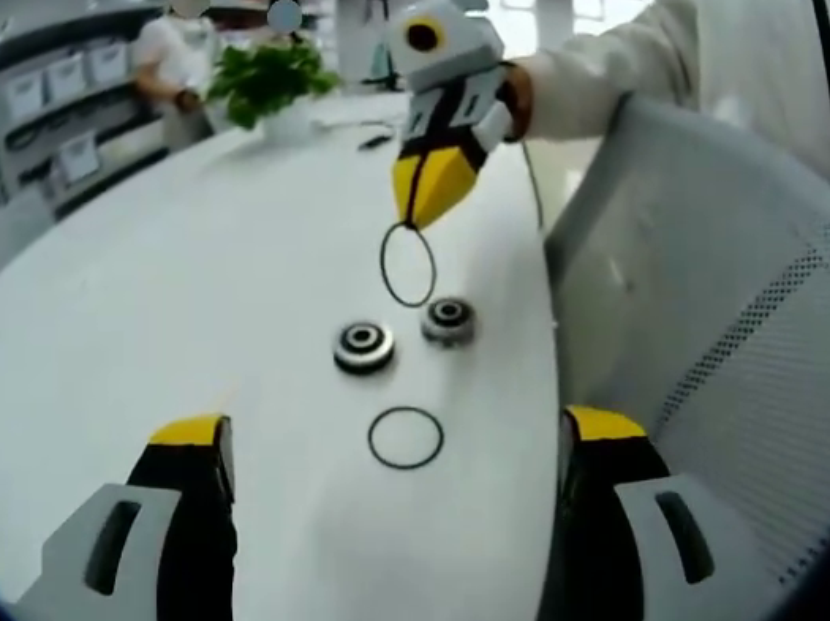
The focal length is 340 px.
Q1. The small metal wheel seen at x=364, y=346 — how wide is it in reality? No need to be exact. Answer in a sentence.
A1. The breadth of the small metal wheel seen at x=364, y=346 is about 4 cm.

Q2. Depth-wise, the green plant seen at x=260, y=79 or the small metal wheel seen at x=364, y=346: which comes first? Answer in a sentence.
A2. Of the green plant seen at x=260, y=79 and the small metal wheel seen at x=364, y=346, the camera is closer to the small metal wheel.

